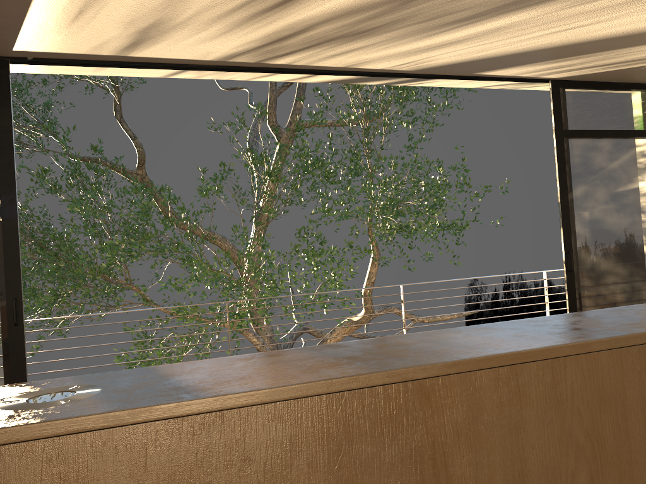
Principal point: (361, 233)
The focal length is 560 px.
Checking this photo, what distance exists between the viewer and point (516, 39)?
3.19 metres

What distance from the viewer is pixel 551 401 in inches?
37.9

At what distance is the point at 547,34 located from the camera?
3086mm

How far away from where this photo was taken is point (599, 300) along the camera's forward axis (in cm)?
483

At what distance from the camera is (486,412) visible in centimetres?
92

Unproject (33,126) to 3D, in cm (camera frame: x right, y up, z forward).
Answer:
(-671, 218, 1139)

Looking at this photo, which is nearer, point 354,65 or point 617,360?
point 617,360

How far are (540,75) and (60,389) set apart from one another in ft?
14.4

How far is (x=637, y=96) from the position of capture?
5.08 meters

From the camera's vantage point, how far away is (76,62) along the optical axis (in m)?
3.59

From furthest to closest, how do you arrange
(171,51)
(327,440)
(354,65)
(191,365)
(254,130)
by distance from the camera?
(254,130) > (354,65) > (171,51) > (191,365) > (327,440)

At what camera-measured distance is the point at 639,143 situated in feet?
16.6

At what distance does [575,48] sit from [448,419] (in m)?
3.18

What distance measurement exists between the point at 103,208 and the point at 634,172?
7923 millimetres

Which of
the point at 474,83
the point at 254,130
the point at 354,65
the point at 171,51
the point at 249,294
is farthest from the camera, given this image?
the point at 254,130

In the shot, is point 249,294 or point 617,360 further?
point 249,294

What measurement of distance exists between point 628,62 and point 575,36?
1.11m

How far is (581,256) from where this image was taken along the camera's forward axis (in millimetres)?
4797

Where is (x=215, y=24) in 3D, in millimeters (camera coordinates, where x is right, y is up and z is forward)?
(-723, 1032, 2754)

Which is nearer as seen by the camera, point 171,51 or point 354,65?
point 171,51

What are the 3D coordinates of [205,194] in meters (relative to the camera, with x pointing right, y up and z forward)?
(-2.26, 0.57, 8.07)

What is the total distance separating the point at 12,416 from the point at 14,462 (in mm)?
72

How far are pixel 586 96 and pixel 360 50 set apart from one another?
96.6 inches
